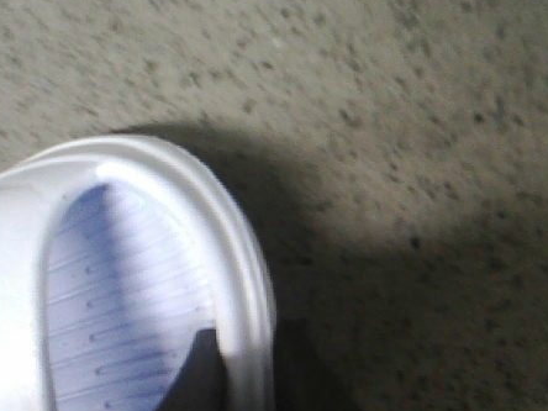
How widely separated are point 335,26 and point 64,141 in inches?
3.47

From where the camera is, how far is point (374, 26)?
0.471ft

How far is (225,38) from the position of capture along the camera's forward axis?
160 mm

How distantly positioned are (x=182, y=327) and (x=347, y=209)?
0.048m

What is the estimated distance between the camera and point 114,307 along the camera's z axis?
0.151 m

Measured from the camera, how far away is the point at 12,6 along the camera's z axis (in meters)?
0.193

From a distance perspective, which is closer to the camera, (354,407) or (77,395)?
(354,407)

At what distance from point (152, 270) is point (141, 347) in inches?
0.76

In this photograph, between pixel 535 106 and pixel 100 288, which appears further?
pixel 100 288

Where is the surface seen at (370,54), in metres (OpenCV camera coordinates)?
(0.023, -0.035, 0.143)

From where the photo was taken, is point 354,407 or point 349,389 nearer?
point 354,407

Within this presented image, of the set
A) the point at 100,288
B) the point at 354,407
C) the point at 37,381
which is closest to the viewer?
the point at 354,407

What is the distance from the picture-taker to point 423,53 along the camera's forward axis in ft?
0.454

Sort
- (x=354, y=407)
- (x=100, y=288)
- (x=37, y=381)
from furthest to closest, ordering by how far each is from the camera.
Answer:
1. (x=100, y=288)
2. (x=37, y=381)
3. (x=354, y=407)

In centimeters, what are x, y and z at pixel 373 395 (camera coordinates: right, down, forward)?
(2.2, 4.3, 13.8)

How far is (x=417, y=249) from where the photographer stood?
136mm

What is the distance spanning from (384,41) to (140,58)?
0.230ft

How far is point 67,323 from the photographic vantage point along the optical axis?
15.5 centimetres

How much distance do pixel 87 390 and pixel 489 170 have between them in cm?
11.0

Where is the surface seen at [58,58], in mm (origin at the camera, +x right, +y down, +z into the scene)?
(-66, -45, 184)

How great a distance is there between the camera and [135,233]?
0.480ft

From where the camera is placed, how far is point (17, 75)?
0.191 metres

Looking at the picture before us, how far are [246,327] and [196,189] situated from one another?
3.6 cm
